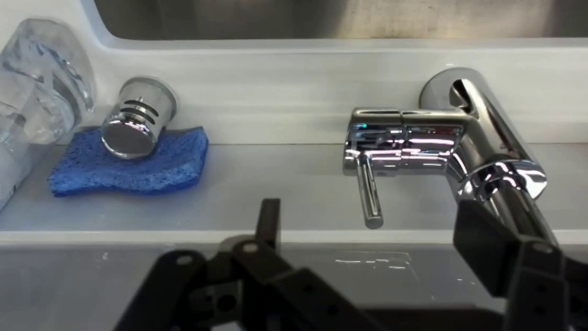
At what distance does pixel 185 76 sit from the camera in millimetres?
313

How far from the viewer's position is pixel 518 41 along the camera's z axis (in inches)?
11.95

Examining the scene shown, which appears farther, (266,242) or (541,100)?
(541,100)

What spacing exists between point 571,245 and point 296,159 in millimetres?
218

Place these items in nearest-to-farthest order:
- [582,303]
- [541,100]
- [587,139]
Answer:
[582,303] < [541,100] < [587,139]

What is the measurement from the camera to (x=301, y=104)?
33.0 centimetres

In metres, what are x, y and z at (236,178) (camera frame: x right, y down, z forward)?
(-0.048, 0.011, 0.324)

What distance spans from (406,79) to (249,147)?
146 millimetres

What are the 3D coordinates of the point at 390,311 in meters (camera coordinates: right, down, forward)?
(0.024, 0.036, 0.095)

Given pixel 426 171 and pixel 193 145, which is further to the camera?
pixel 193 145

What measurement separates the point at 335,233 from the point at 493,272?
0.519ft

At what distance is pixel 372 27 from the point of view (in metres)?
0.302

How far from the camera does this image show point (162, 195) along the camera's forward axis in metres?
0.308

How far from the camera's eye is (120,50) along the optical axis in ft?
0.985

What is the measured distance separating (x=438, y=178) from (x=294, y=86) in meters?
0.140

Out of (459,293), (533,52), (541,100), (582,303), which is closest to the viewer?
(582,303)

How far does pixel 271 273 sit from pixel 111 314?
0.198m

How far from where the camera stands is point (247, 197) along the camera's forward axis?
30.8 cm

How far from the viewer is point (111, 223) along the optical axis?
28.8 centimetres

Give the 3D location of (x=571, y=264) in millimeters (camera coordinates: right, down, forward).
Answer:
(84, 30, 118)

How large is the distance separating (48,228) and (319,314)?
0.274 metres

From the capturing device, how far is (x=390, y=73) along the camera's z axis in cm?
31.0

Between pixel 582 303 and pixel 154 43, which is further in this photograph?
pixel 154 43
